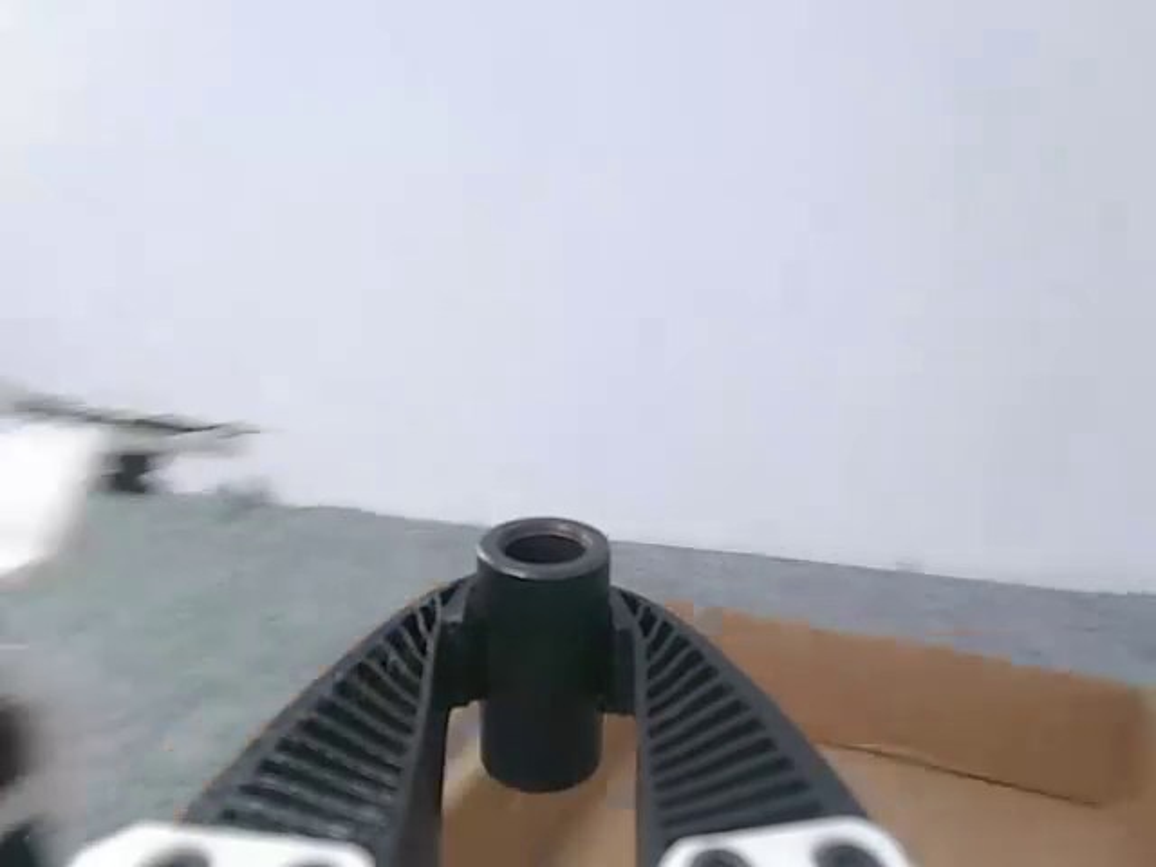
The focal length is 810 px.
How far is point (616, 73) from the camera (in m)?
0.353
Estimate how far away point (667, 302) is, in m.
0.375
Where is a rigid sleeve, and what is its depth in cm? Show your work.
Location: (544, 687)
Endpoints: (541, 518), (550, 789)
Apparent size = sqrt((550 - 541)**2 + (789 - 518)**2) = 271 px
Real size ~ 3.7 cm
Depth = focal length * real size / apparent size = 810 * 3.7 / 271 = 11.1 cm
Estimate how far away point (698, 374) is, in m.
0.381
